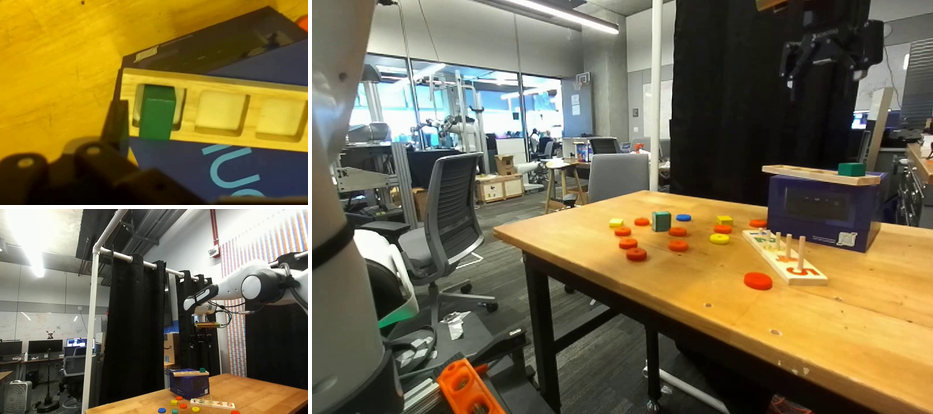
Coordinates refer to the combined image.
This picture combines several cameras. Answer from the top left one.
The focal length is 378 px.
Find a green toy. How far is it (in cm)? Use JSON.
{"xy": [158, 116], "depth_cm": 28.2}
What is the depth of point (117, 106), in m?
0.15
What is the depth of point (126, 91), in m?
0.29
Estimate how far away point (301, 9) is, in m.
0.41
